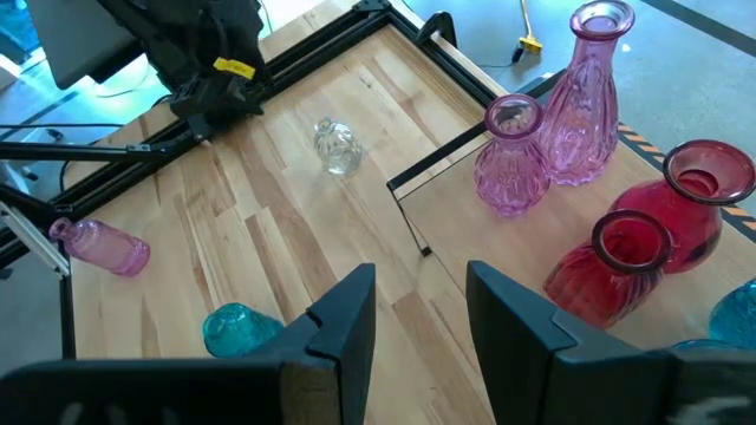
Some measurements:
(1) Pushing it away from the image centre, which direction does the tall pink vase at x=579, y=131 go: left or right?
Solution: Right.
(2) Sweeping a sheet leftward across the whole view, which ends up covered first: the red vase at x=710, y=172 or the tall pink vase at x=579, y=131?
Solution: The red vase.
